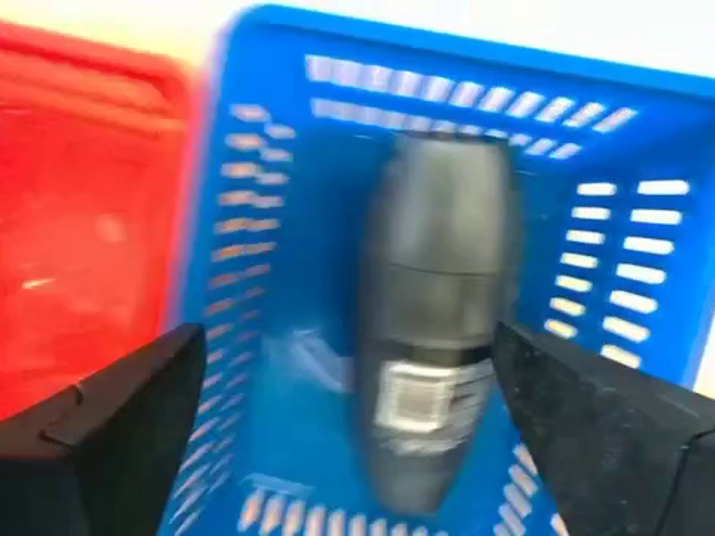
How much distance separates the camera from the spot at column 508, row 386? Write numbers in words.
Ten centimetres
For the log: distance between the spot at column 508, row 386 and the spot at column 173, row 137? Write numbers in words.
Thirteen centimetres
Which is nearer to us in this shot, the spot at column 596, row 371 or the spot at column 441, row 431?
The spot at column 596, row 371
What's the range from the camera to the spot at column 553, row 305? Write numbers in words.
Seventeen centimetres
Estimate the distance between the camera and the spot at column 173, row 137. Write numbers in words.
Sixteen centimetres
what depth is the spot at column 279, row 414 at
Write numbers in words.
Eighteen centimetres
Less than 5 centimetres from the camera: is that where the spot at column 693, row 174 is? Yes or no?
No
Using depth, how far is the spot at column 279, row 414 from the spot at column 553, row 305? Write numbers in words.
Ten centimetres
